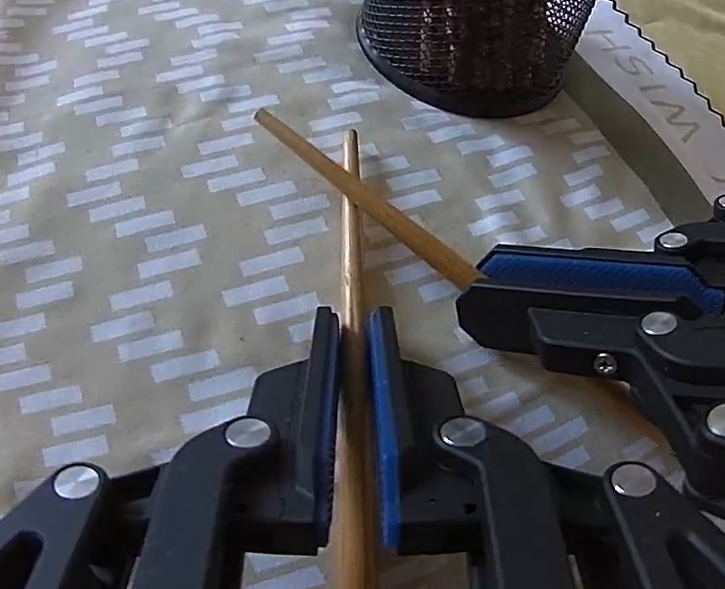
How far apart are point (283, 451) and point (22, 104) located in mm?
143

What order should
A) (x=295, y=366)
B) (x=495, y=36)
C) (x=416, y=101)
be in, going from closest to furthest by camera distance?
(x=295, y=366), (x=495, y=36), (x=416, y=101)

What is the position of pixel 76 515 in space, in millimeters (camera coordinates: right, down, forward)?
(-38, 32, 64)

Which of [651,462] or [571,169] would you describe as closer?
[651,462]

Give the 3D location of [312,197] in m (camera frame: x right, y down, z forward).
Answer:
(-0.014, -0.026, 0.149)

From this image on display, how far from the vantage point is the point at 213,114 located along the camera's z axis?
0.16 meters

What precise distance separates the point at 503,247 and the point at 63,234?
11.4 centimetres

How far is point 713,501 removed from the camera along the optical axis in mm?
73

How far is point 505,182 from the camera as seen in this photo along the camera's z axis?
0.16 metres

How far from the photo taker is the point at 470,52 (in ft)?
0.51

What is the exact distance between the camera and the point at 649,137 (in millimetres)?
179

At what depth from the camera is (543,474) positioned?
0.246 ft

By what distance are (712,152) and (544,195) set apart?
8.8 cm

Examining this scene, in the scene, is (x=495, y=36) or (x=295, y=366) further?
(x=495, y=36)

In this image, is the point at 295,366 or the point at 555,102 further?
the point at 555,102

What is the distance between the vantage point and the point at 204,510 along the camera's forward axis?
6.8 centimetres

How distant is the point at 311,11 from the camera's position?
18.5cm

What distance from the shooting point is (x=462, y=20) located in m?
0.14

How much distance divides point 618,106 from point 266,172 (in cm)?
13.3

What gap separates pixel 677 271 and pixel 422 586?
0.09 m

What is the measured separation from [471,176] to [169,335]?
9.6 cm

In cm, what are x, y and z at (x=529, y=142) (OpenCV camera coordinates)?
(5.5, -4.7, 16.9)

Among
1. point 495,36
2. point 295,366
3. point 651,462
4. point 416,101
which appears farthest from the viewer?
point 416,101
